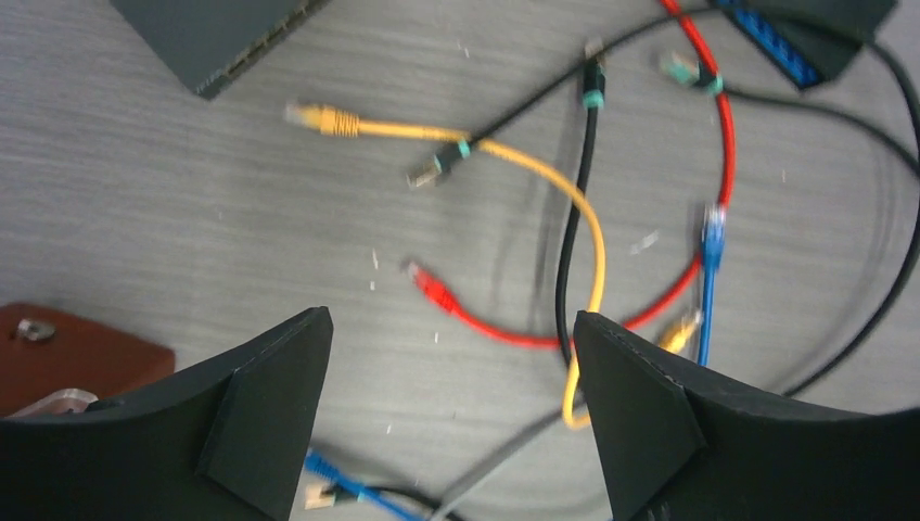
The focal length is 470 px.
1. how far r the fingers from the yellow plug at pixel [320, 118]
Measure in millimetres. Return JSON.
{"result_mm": 186}
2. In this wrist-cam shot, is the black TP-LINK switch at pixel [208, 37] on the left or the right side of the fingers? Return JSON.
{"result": "left"}
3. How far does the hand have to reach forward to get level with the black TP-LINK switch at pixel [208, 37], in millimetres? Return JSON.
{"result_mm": 179}
